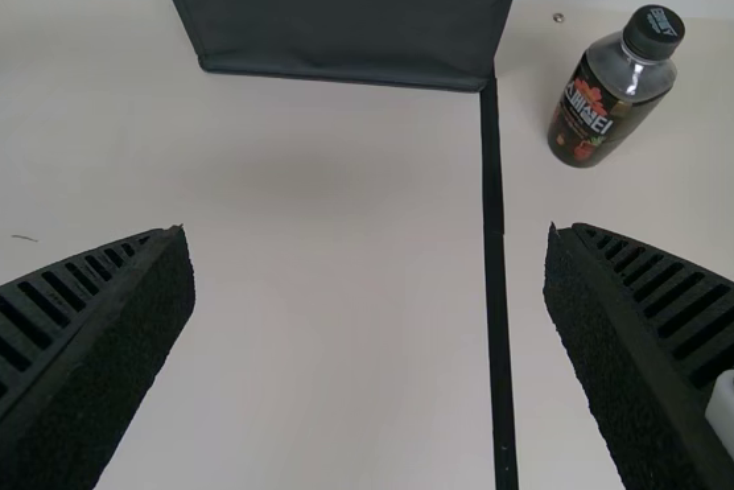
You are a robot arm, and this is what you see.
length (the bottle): 6.5 inches
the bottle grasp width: 2.7 inches
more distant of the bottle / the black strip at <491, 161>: the black strip
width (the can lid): 1.5 inches
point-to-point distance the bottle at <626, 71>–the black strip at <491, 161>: 6.0 inches
